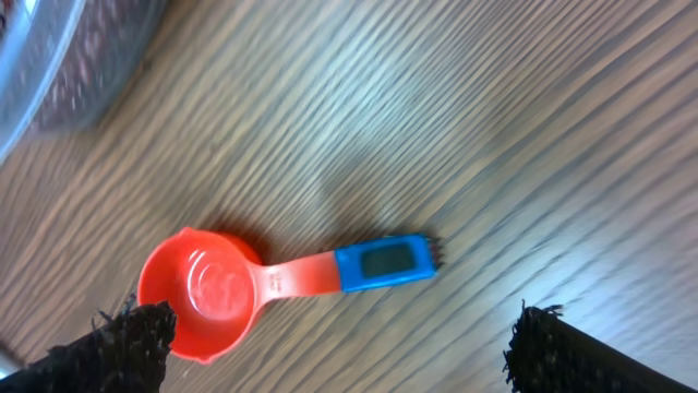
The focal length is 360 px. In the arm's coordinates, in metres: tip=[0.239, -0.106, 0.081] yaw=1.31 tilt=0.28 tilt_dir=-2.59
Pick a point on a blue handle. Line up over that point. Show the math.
Blue handle: pixel (386, 263)
Where the gripper would land: (384, 221)
Error right in the picture ≈ 0.003 m
Error up in the picture ≈ -0.018 m
Picture right, in the arm's axes = (cos(yaw), sin(yaw)) = (cos(1.31), sin(1.31)) = (0.258, 0.966)
Picture up, in the arm's axes = (-sin(yaw), cos(yaw)) = (-0.966, 0.258)
Move = error right × picture right + error up × picture up = 0.003 × (0.258, 0.966) + (-0.018) × (-0.966, 0.258) = (0.018, -0.002) m
Goal = tip + move = (0.239, -0.106) + (0.018, -0.002) = (0.257, -0.108) m
Length of the move = √(0.018² + (-0.002)²) = 0.018 m
Already lined up (within 0.02 m)? 0.018 < 0.02, so yes
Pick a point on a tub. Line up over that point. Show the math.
Tub: pixel (44, 55)
Where the gripper would land: (384, 221)
Error right in the picture ≈ -0.116 m
Error up in the picture ≈ 0.076 m
Picture right, in the arm's axes = (cos(yaw), sin(yaw)) = (cos(1.31), sin(1.31)) = (0.258, 0.966)
Picture up, in the arm's axes = (-sin(yaw), cos(yaw)) = (-0.966, 0.258)
Move = error right × picture right + error up × picture up = -0.116 × (0.258, 0.966) + 0.076 × (-0.966, 0.258) = (-0.103, -0.092) m
Goal = tip + move = (0.239, -0.106) + (-0.103, -0.092) = (0.136, -0.198) m
Length of the move = √((-0.103)² + (-0.092)²) = 0.138 m
Already lined up (within 0.02 m)? 0.138 ≥ 0.02, so no
